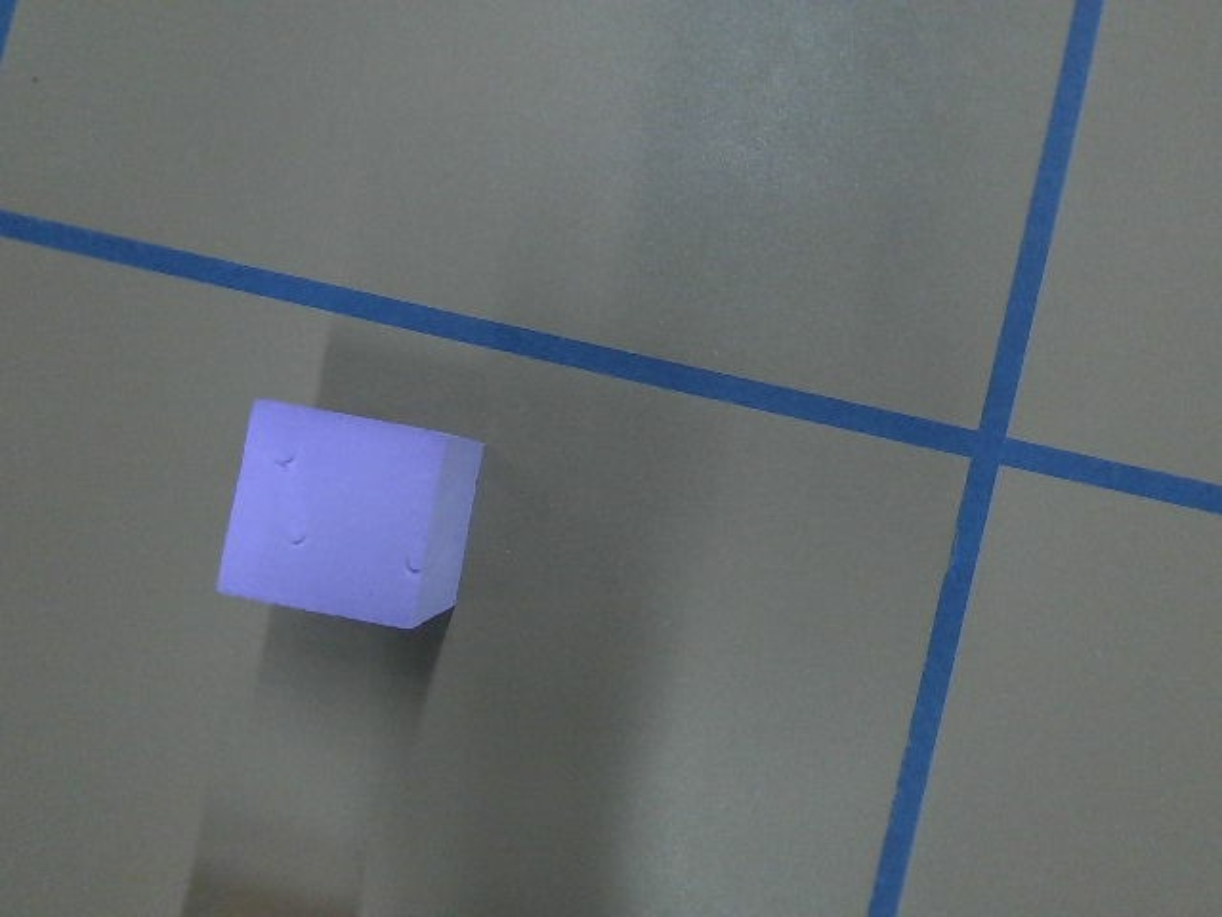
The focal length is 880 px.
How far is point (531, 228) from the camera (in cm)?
32.7
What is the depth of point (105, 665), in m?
0.329
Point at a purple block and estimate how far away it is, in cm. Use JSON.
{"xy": [350, 516], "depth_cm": 26.5}
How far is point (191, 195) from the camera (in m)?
0.334
